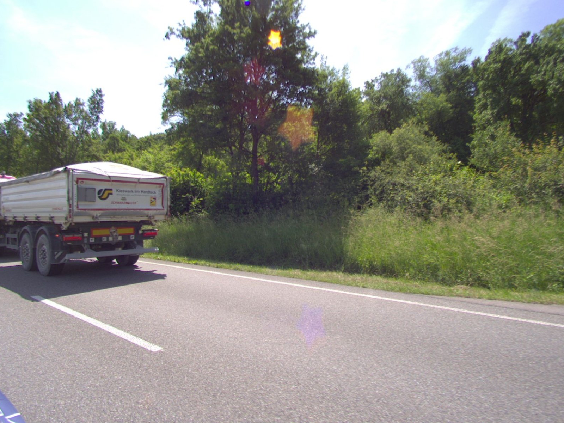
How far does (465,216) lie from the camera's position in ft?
37.7

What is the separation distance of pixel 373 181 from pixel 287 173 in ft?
22.9

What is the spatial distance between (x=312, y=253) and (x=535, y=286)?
5983 millimetres

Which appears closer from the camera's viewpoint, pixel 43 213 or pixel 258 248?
pixel 43 213

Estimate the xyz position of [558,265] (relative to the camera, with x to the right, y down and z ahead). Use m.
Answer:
(6.19, 1.18, 8.23)

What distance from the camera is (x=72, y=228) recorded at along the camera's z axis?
28.0ft

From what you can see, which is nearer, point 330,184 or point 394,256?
point 394,256

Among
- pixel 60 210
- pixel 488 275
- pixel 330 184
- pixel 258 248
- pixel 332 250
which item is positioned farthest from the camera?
pixel 330 184

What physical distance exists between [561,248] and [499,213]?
1.69 meters

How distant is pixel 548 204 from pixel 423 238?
397 centimetres

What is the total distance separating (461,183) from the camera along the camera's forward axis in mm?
11985

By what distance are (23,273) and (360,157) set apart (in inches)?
562

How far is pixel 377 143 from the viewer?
1639 cm

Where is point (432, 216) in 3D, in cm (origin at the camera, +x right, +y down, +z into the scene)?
(458, 15, 1098)

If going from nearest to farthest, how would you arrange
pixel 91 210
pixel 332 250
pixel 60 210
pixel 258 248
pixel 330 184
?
pixel 91 210 < pixel 60 210 < pixel 332 250 < pixel 258 248 < pixel 330 184

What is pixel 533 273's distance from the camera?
27.3 feet

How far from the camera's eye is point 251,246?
13.3 meters

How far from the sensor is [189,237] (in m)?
8.32

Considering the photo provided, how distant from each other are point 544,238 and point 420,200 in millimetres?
3947

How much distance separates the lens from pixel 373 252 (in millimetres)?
10766

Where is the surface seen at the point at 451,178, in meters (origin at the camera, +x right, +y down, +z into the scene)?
(5.89, -1.12, 12.63)

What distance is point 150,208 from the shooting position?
6.97 meters
